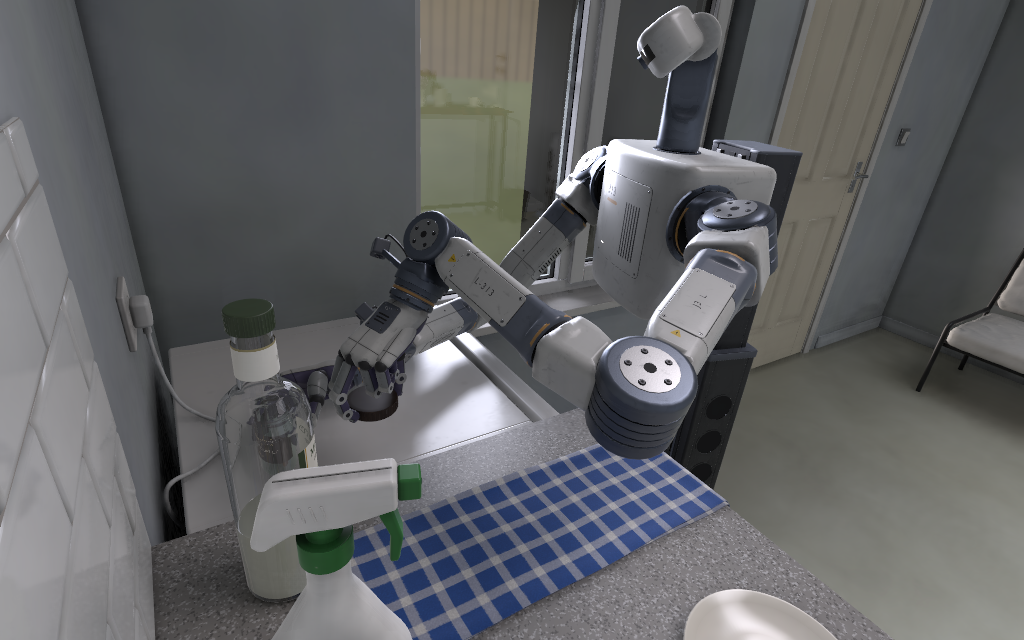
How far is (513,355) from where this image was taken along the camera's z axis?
1915mm

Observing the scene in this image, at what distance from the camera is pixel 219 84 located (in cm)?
114.2

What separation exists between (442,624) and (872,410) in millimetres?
2778

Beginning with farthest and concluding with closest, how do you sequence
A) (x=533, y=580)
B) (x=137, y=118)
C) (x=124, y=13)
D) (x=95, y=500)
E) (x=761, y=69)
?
(x=761, y=69), (x=137, y=118), (x=124, y=13), (x=533, y=580), (x=95, y=500)

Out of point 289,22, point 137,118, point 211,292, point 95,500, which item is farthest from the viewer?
point 211,292

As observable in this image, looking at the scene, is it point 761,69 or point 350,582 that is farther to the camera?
point 761,69

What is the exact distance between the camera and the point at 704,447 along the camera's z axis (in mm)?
1151

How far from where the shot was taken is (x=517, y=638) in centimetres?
51.0

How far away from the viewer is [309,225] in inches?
53.49

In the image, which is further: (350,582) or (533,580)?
(533,580)

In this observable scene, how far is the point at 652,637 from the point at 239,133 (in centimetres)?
123.7

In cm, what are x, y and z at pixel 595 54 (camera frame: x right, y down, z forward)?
(26.1, -83.1, 168.6)

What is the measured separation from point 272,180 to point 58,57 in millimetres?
620

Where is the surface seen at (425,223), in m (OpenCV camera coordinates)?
(-0.108, -0.120, 0.670)

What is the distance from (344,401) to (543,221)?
2.055 feet

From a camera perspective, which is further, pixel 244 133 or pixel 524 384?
pixel 244 133

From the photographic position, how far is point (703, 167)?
791 millimetres

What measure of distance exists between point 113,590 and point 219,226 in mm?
1051

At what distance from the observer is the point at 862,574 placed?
172.7cm

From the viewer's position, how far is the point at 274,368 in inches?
17.51

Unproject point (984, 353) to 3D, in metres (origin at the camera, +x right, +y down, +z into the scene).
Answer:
(2.200, 0.156, 2.507)

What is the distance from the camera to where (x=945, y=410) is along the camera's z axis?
2.660 metres

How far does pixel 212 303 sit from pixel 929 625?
2183mm
